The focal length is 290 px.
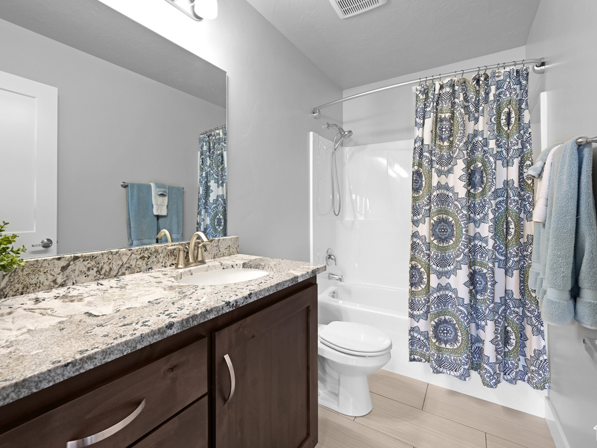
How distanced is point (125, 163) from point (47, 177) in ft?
0.87

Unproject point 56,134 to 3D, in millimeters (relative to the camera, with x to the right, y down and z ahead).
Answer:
(-819, -302, 950)

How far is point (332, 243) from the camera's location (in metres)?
2.84

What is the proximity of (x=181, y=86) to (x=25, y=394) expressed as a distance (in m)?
1.32

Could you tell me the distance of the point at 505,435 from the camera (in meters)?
1.65

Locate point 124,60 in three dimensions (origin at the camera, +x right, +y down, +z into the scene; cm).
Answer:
(-71, -66, 115)

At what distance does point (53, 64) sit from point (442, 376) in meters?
2.69

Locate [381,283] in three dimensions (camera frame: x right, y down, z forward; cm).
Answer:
(78, 57, 281)

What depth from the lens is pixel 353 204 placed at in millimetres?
2995

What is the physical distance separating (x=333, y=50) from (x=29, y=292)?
2392mm

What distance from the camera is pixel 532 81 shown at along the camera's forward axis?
6.84ft

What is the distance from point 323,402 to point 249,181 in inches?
58.7

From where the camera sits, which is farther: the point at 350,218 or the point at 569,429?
the point at 350,218

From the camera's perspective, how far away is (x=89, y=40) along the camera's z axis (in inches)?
40.6

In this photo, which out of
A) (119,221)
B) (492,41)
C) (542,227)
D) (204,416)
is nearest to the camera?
(204,416)

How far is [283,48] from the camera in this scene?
6.89ft

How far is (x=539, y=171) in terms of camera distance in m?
1.38

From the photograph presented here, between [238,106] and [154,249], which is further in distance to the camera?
[238,106]

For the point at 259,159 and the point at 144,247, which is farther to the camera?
the point at 259,159

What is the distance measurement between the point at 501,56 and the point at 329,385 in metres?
2.81

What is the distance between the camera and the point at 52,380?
466 millimetres

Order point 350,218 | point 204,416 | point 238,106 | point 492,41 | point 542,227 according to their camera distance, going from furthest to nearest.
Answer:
1. point 350,218
2. point 492,41
3. point 238,106
4. point 542,227
5. point 204,416

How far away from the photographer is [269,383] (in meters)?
1.03
